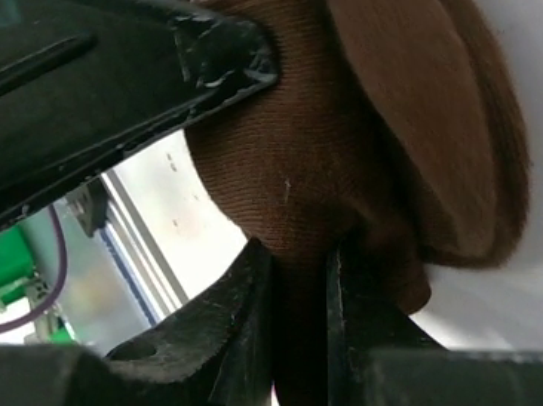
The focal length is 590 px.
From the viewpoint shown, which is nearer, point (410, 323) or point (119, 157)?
point (410, 323)

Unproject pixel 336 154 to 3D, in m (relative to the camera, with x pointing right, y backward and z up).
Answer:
(0.014, -0.121, 0.010)

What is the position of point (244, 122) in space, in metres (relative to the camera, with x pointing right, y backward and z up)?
(-0.006, -0.126, 0.018)

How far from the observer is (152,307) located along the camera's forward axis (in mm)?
393

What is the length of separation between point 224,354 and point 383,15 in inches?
2.50

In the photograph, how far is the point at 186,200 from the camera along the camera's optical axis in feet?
0.880

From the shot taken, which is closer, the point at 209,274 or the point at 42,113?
the point at 42,113

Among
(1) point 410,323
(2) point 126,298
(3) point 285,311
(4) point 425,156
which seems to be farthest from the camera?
(2) point 126,298

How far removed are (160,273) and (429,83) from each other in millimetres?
267

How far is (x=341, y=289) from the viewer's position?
0.100 meters

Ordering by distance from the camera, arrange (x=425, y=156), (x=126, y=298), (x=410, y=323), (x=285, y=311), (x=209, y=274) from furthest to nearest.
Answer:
(x=126, y=298) → (x=209, y=274) → (x=285, y=311) → (x=425, y=156) → (x=410, y=323)

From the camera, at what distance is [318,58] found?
0.117 meters

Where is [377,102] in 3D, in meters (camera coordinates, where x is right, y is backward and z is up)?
(0.020, -0.105, 0.018)

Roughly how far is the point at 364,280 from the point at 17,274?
2.440 feet

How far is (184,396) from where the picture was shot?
4.7cm

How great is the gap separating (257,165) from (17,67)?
5.0cm

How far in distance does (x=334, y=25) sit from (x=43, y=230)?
589 mm

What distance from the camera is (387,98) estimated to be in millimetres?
104

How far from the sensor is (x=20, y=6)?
4.25 inches

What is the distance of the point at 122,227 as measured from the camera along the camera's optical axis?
378 mm

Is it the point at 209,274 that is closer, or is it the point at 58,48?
the point at 58,48

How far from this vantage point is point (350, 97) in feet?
0.391

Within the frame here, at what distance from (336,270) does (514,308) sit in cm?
4.5
